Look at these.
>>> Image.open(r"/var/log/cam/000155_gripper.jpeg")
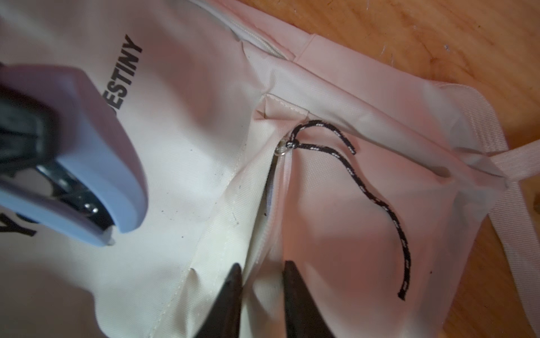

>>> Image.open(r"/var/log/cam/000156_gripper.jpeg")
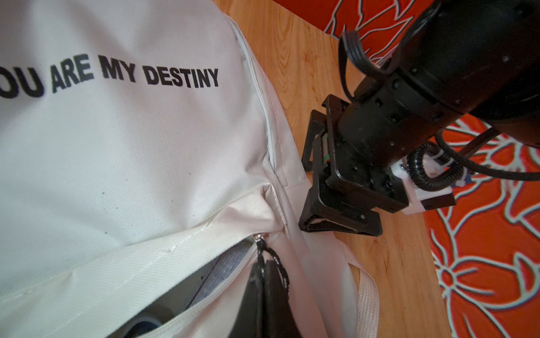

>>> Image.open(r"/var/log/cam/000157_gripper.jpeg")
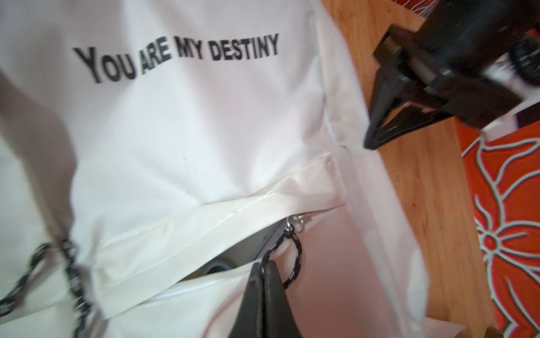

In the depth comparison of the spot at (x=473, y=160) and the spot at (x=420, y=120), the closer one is the spot at (x=420, y=120).
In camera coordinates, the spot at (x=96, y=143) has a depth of 14.4 centimetres.
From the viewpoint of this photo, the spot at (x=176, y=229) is 13.4 centimetres away.
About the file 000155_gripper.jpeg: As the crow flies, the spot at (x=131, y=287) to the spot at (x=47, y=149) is 13.7 centimetres.
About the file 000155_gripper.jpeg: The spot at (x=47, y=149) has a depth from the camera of 5.6 centimetres.
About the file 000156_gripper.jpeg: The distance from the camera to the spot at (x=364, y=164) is 14.8 centimetres.
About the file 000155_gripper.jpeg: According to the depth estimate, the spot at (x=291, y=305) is 7.2 centimetres from the camera.
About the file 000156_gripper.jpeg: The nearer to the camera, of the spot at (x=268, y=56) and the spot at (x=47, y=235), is the spot at (x=47, y=235).
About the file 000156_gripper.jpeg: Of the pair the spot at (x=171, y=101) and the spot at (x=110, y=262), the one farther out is the spot at (x=171, y=101).
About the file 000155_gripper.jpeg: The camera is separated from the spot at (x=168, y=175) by 15.7 centimetres.
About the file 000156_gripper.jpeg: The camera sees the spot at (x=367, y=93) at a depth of 13.1 centimetres.
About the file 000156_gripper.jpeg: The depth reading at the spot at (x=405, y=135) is 12.7 centimetres.
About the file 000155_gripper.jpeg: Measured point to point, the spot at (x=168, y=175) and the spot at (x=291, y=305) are 13.1 centimetres apart.
